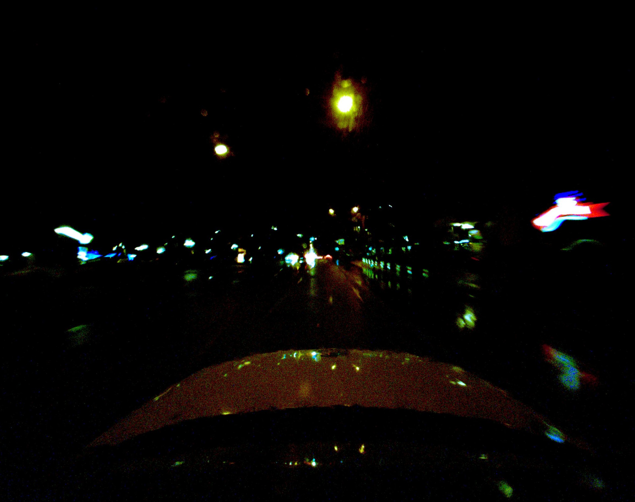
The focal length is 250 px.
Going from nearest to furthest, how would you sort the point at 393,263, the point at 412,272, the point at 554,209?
1. the point at 554,209
2. the point at 412,272
3. the point at 393,263

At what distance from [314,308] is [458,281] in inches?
222

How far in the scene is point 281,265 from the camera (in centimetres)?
6701

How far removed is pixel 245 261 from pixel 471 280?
1719 inches

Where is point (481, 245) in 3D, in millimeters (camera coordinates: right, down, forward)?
(9927, -305, 14857)

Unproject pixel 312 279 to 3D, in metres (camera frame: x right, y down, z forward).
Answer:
(-0.26, 1.47, 13.10)

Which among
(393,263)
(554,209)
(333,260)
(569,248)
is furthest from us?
(333,260)

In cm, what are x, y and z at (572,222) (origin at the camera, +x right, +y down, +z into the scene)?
(907, -101, 862)

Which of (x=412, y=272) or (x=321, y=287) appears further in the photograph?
(x=412, y=272)

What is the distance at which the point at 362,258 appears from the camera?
3071 cm

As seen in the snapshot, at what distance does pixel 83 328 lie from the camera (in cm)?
572

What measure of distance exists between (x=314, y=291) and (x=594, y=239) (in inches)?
330

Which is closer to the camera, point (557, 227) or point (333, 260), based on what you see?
point (557, 227)

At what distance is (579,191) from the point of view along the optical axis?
8258 mm

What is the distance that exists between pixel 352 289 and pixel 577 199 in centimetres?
823

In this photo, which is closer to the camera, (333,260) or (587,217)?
(587,217)

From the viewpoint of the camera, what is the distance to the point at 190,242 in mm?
31436

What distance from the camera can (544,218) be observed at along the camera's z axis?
9.78m

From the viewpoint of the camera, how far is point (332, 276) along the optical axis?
577 inches

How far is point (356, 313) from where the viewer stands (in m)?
5.80

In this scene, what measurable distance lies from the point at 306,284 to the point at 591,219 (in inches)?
408

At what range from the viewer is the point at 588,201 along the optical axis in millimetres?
7890

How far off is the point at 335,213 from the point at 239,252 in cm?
2282
